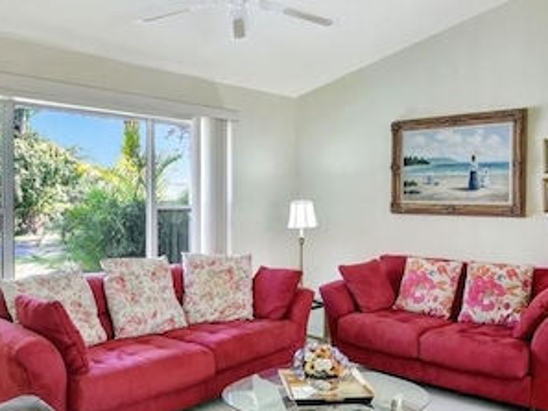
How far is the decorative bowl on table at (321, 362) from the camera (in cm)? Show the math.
Endpoints: (292, 362), (351, 362)
True size ≈ 29.1 cm
Size in pixels = 351 - 292 = 59 px
Focal length ≈ 550 px
Distance = focal length * true size / size in pixels = 550 * 29.1 / 59 = 271.3 cm
